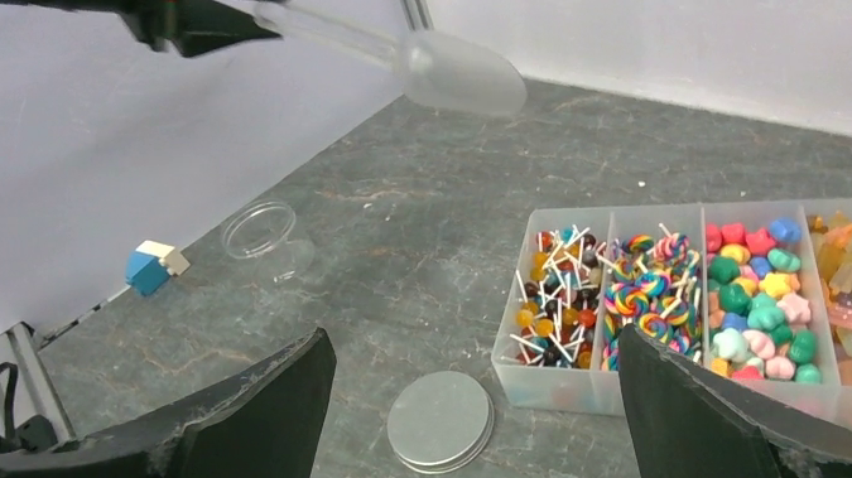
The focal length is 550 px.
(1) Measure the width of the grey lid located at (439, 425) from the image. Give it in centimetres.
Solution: 8.0
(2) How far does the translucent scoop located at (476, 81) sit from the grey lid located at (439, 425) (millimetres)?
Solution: 268
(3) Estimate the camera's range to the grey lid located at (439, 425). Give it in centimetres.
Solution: 41.5
